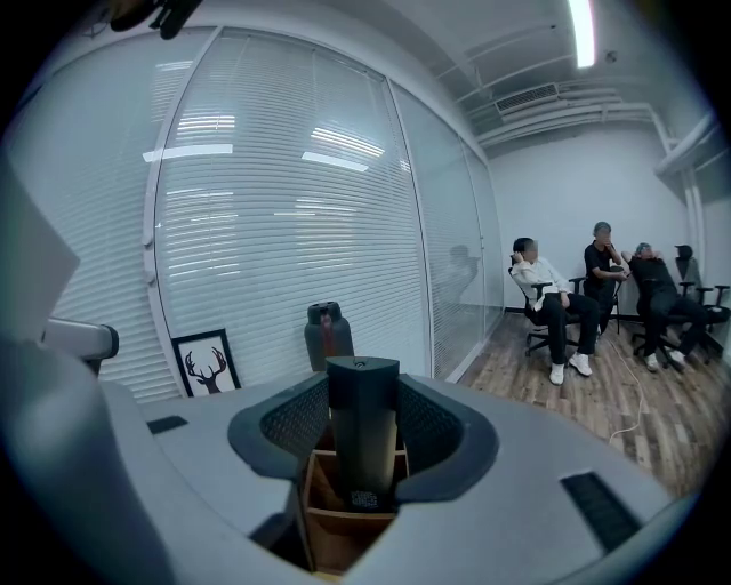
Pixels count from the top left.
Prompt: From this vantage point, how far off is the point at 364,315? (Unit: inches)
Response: 27.6 in.

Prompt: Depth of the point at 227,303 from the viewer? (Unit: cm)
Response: 41.6 cm.

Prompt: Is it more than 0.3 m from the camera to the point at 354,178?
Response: Yes.

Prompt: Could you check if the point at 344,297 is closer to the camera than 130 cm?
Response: Yes.

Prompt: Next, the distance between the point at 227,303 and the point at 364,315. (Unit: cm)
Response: 49.0 cm.

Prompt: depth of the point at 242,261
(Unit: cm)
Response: 44.1 cm.

